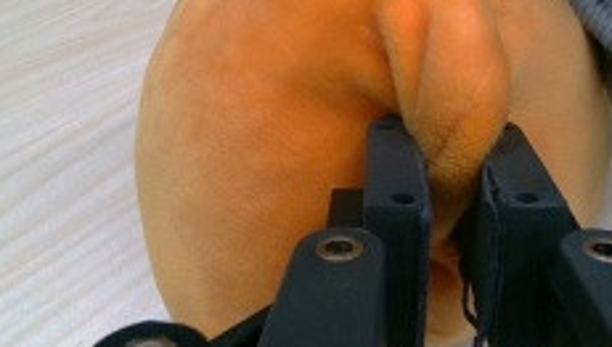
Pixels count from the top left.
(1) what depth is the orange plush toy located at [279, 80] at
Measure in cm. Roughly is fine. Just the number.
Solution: 10
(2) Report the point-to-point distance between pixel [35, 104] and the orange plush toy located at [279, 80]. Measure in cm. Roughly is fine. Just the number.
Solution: 18
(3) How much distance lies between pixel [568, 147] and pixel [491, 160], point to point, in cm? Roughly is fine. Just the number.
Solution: 3
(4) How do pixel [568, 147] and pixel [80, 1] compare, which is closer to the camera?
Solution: pixel [568, 147]
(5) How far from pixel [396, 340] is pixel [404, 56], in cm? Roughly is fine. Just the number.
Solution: 4
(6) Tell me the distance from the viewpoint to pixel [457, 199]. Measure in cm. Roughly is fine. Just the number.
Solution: 9
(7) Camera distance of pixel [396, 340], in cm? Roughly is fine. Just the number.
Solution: 8
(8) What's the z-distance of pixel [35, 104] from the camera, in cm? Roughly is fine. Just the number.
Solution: 25
